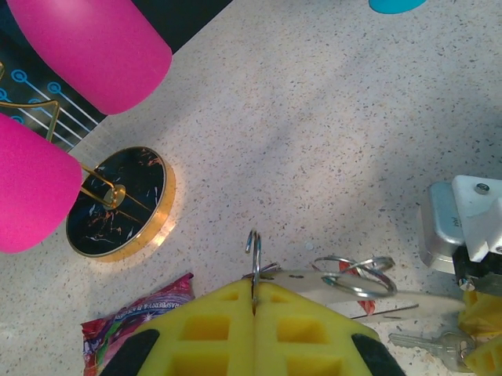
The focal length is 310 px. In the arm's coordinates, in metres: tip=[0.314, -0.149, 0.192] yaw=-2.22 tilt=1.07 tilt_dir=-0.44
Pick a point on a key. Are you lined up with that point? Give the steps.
Key: at (452, 346)
Where the gripper would land if it went straight down: (337, 347)
Gap right in the picture ≈ 0.078 m
Gap up in the picture ≈ -0.001 m
Picture right, in the arm's axes = (cos(yaw), sin(yaw)) = (cos(-2.22), sin(-2.22)) = (-0.605, -0.797)
Picture up, in the arm's axes = (-sin(yaw), cos(yaw)) = (0.797, -0.605)
Move = gap right × picture right + gap up × picture up = 0.078 × (-0.605, -0.797) + (-0.001) × (0.797, -0.605) = (-0.048, -0.062) m
Target = tip + move = (0.314, -0.149) + (-0.048, -0.062) = (0.266, -0.211) m
Length of the move = √((-0.048)² + (-0.062)²) = 0.078 m
Lined up (within 0.02 m)? 0.078 ≥ 0.02, so no
